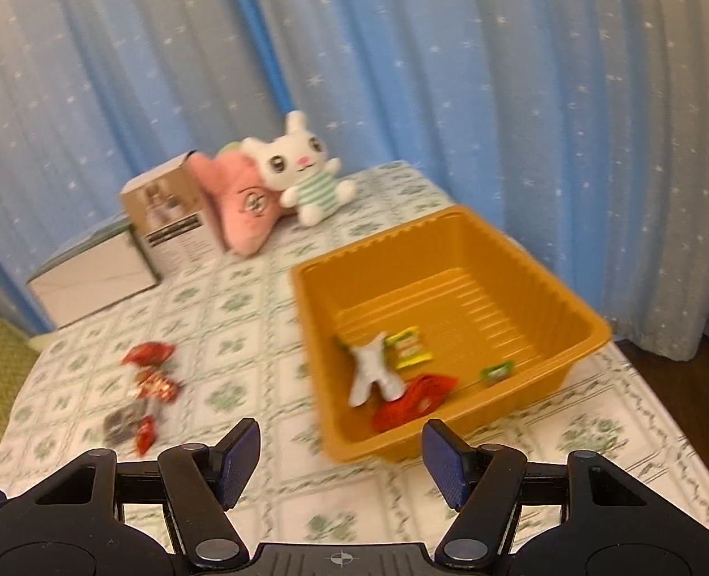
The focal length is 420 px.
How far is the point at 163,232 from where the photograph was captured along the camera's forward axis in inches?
27.85

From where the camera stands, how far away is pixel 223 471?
0.089m

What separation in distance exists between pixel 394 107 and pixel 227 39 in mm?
382

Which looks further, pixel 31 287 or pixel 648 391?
pixel 31 287

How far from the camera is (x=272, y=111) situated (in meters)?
0.822

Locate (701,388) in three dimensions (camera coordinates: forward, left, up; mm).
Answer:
(967, -1091, -279)

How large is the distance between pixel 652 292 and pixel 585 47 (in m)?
0.729

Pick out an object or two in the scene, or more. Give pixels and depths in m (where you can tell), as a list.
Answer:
- ribbed orange plastic tray (556, 297): 0.316 m
- small green sweet (495, 371)
- red wrapper (411, 400): 0.323 m
- white packet (371, 371): 0.357 m
- yellow sachet (409, 348): 0.392 m

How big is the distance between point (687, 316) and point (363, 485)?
1.192 meters

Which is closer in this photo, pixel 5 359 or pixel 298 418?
pixel 298 418

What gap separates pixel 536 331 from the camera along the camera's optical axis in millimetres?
352

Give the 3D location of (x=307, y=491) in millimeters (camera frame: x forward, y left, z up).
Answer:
(308, 37, -161)

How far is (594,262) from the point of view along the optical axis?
3.471 ft

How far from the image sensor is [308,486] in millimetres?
312

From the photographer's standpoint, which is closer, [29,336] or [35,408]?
[35,408]

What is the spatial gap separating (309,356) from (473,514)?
29.0cm

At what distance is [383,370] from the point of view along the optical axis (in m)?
0.355

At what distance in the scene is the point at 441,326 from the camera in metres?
0.426
